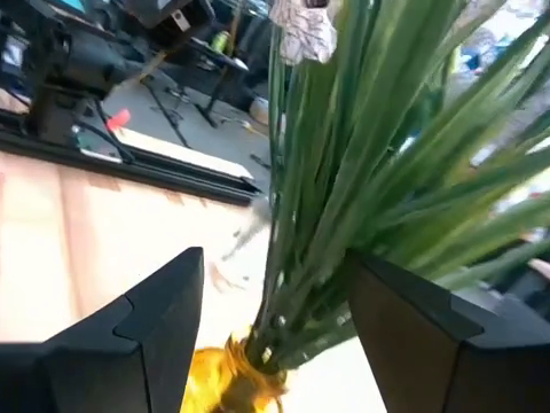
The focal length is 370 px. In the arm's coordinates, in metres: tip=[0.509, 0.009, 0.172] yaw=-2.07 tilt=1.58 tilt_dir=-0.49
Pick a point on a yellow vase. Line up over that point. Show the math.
Yellow vase: pixel (240, 379)
Spot straight below the gripper: (284, 266)
Offset right in the picture: about 0.013 m (as if seen from straight overhead; perspective puts the point's pixel left of the landing spot)
Offset up in the picture: about 0.013 m (as if seen from straight overhead; perspective puts the point's pixel below the landing spot)
Picture right, in the arm's axes = (cos(yaw), sin(yaw)) = (cos(-2.07), sin(-2.07)) = (-0.479, -0.878)
Picture up, in the arm's axes = (-sin(yaw), cos(yaw)) = (0.878, -0.479)
Move = offset right * picture right + offset up * picture up = 0.013 * (-0.479, -0.878) + 0.013 * (0.878, -0.479) = (0.005, -0.018) m
New position = tip + move = (0.509, 0.009) + (0.005, -0.018) = (0.514, -0.009) m
Length of the move = sqrt(0.005^2 + (-0.018)^2) = 0.019 m
Lined up to begin with (within 0.02 m)? 0.019 < 0.02, so yes
